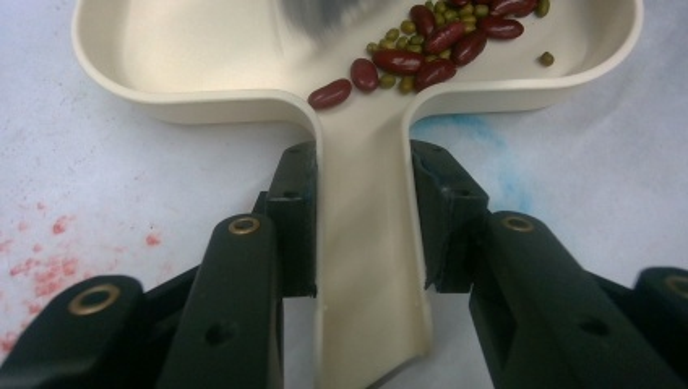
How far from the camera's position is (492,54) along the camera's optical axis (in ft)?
0.377

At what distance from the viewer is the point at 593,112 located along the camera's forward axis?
11.7 cm

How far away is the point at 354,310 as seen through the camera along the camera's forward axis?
0.095 m

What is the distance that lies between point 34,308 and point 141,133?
0.064 m

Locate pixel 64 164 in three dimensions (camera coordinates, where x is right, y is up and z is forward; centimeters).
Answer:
(-9.8, 1.1, 12.2)

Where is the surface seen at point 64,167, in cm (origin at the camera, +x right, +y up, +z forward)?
(-9.8, 0.9, 12.2)

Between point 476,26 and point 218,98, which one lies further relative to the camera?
point 476,26

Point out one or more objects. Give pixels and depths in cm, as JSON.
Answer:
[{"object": "beans", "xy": [399, 62], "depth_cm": 10.8}]

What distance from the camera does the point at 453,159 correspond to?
0.086 metres

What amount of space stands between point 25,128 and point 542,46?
0.183 meters

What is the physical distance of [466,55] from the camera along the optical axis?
0.110 m

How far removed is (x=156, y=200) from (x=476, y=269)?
0.101 m

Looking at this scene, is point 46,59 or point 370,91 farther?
point 46,59

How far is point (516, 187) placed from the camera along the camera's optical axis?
11.2 centimetres

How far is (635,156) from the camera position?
113 mm

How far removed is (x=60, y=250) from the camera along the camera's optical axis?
114 millimetres
